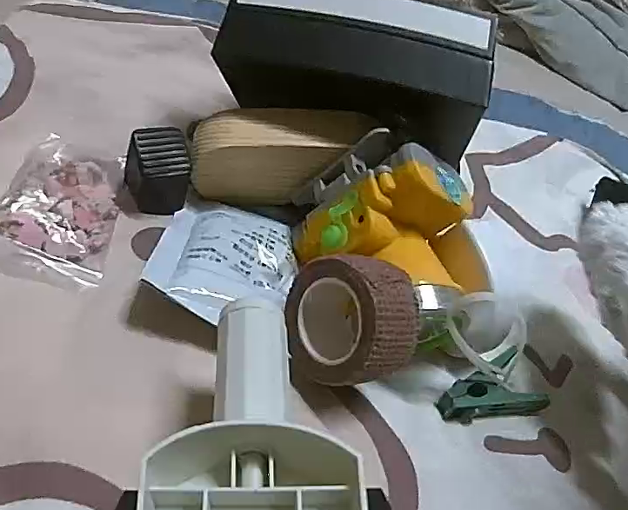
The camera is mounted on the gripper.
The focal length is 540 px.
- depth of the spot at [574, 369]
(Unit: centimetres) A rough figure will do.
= 23
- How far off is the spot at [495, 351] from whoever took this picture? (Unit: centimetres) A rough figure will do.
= 21
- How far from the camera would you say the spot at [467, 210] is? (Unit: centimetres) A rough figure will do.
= 21
